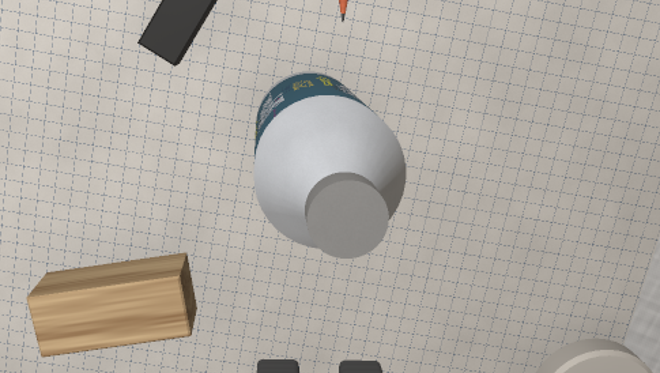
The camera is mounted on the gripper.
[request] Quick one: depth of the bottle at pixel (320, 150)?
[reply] 27.4 centimetres.
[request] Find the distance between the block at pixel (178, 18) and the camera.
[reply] 39.9 centimetres.
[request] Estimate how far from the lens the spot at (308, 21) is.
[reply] 43.3 centimetres.
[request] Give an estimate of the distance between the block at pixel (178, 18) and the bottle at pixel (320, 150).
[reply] 17.5 centimetres.
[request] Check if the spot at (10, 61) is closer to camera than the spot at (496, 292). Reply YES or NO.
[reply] YES.
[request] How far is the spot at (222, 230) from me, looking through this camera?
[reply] 46.4 centimetres.
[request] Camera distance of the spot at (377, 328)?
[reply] 49.4 centimetres.
